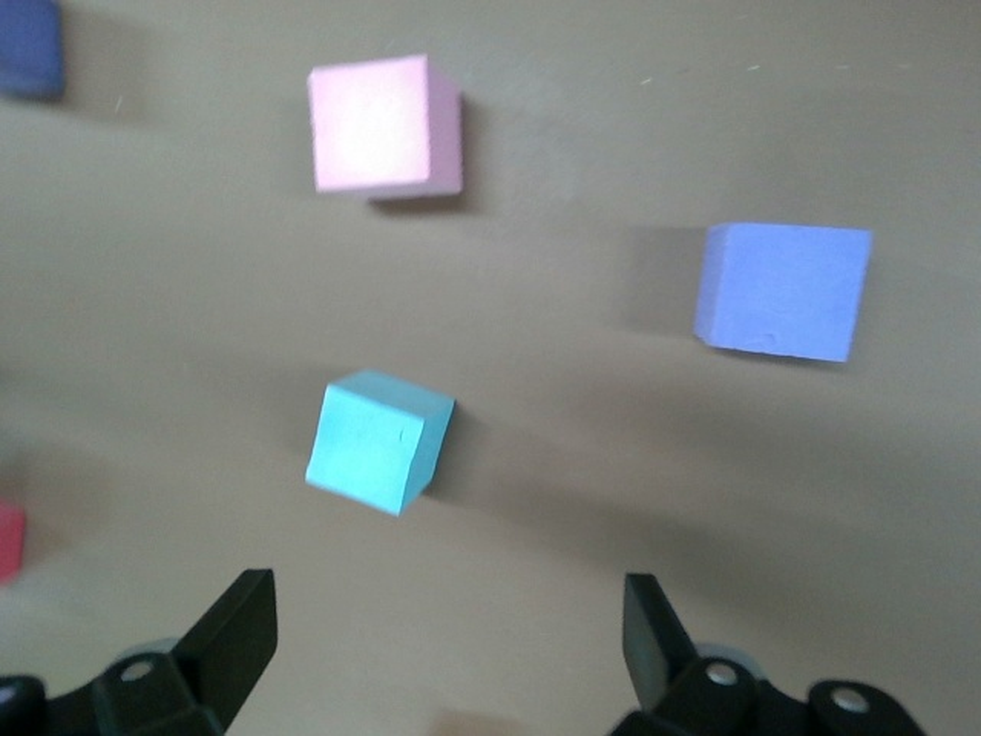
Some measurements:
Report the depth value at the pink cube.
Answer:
30.2 cm.
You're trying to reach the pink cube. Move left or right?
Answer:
Left.
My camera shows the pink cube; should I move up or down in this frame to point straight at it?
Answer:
Up.
